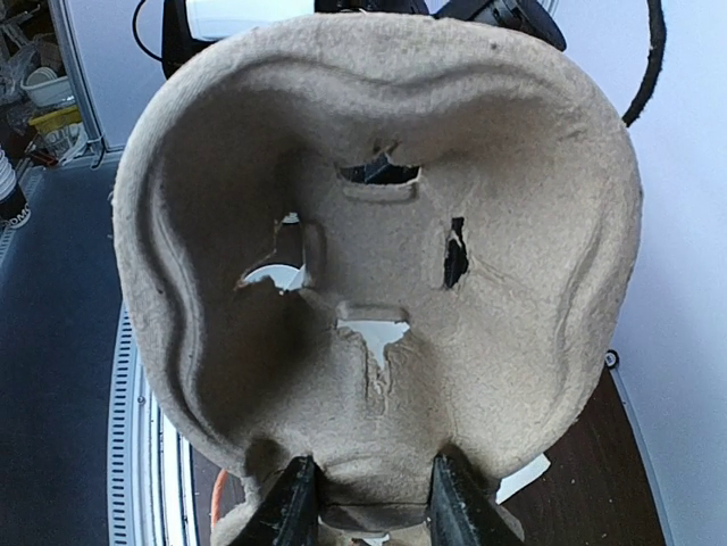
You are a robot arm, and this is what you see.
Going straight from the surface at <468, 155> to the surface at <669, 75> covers 25.8 inches.
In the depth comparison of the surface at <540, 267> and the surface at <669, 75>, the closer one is the surface at <540, 267>.
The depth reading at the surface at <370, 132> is 2.7 inches.
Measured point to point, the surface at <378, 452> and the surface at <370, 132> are 2.8 inches apart.
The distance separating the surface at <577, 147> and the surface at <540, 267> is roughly 1.1 inches.
